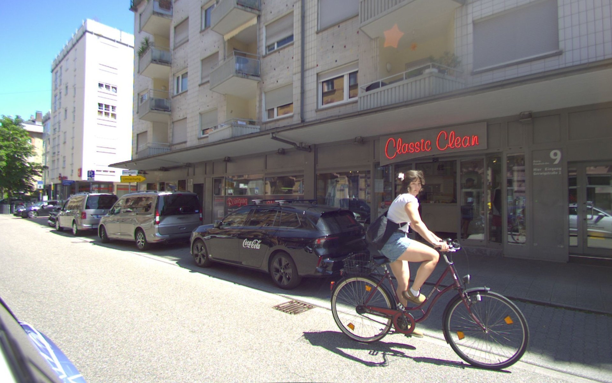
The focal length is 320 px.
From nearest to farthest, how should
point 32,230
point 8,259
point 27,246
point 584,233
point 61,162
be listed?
1. point 584,233
2. point 8,259
3. point 27,246
4. point 32,230
5. point 61,162

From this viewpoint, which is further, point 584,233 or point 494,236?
point 494,236

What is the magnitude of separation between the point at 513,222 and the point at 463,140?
2573 mm

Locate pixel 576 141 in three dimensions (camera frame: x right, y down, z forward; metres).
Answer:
(5.99, -1.04, 6.92)

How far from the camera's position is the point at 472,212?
8.92 metres

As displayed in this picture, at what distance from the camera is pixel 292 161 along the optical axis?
1263 centimetres

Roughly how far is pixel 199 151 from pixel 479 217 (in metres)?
11.2

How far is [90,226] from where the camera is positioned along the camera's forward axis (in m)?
13.3

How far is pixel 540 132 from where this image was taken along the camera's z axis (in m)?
7.32

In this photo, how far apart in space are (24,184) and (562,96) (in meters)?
59.4

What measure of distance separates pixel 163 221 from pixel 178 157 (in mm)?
7363

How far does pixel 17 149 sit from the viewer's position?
42.8m

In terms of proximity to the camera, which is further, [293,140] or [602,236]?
[293,140]

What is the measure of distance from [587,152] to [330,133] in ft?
20.6

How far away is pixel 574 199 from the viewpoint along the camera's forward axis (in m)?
6.93

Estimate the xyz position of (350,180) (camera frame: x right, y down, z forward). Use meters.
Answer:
(1.71, -0.35, 11.10)

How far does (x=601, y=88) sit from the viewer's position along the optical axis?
242 inches

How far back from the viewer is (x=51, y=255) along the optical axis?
8.62 m

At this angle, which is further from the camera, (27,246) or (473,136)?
(27,246)

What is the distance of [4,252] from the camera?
8922 mm

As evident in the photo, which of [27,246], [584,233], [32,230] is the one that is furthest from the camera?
[32,230]

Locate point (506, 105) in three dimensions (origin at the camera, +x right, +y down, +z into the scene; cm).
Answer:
(464, -187, 717)

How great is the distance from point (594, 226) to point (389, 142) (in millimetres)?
5180
